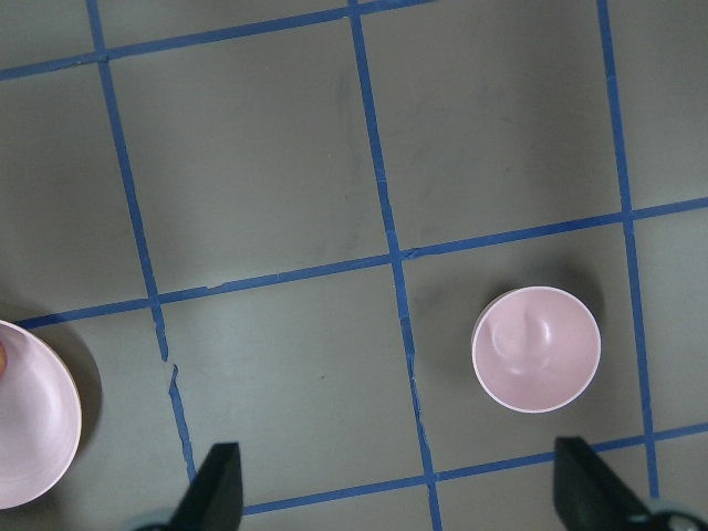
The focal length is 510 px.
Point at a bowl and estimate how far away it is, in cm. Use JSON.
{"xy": [537, 336], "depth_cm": 52.5}
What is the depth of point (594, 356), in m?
0.488
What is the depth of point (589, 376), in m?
0.488
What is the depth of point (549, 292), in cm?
49.3
